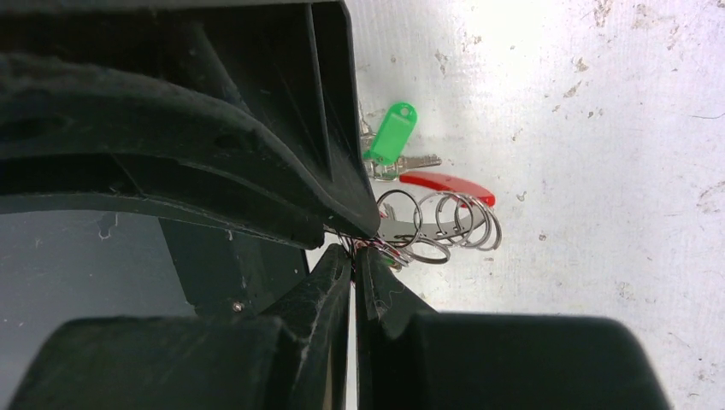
What depth would a depth sensor at the camera report for the point at column 231, row 255?
Answer:
Looks like 345 millimeters.
What depth would a depth sensor at the camera report for the point at column 338, row 70?
Answer:
Looks like 117 millimeters.
What depth would a depth sensor at the camera report for the point at column 544, row 234?
Answer:
Looks like 282 millimeters.
What depth would a depth sensor at the camera report for the point at column 62, row 266?
Answer:
Looks like 393 millimeters.
What depth would a depth sensor at the camera report for the point at column 406, row 166?
Answer:
Looks like 284 millimeters.
What depth would a depth sensor at the camera report for the point at column 714, row 235?
Answer:
Looks like 259 millimeters.
the camera and the point at column 573, row 312 more than 690 millimeters apart? (Y/N)
Answer:
N
how far apart the point at column 62, row 266 and the point at column 544, row 234
Answer:
Around 474 millimeters.
